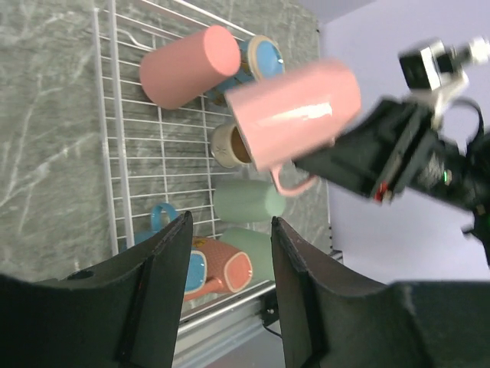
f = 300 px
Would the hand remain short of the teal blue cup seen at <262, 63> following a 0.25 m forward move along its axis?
Yes
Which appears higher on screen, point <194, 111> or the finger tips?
Point <194, 111>
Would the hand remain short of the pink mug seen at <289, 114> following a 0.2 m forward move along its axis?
No
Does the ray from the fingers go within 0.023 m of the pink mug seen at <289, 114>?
No
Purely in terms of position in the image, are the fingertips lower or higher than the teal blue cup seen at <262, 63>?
Lower
